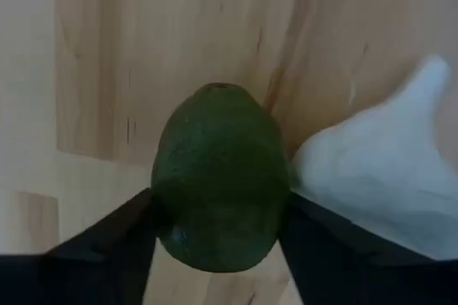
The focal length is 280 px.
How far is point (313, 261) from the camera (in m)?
0.078
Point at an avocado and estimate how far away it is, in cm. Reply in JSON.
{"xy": [220, 176], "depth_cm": 8.8}
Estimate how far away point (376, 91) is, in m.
0.117
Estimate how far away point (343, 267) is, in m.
0.065
